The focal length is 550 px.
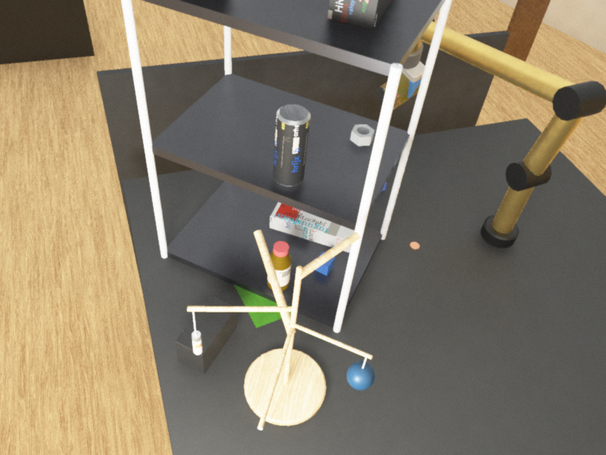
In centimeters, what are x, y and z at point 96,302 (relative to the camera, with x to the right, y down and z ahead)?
(-75.1, 27.4, 201.6)

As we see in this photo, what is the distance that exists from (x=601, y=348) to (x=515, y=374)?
0.209 m

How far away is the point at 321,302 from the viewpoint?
1130 millimetres

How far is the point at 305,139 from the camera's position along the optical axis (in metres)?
0.876

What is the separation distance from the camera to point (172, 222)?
4.168ft

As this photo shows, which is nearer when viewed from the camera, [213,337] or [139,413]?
[213,337]

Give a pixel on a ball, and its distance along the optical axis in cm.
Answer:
(360, 375), 82.7 cm

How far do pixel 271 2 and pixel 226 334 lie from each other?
593 millimetres

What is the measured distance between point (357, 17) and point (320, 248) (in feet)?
1.938

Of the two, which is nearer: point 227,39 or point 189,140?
point 189,140

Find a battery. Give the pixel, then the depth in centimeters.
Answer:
(197, 343), 87.5 centimeters

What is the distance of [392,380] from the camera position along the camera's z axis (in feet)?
3.413

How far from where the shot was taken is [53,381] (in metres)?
1.795

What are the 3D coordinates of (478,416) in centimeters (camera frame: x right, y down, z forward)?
(31.8, 34.3, 100.4)

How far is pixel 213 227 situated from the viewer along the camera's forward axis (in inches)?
49.15

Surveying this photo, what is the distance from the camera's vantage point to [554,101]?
1.033 metres

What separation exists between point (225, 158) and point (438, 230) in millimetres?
591

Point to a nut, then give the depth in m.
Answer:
[362, 135], 1.022 m

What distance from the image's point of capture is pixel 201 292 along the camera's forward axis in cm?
114.3
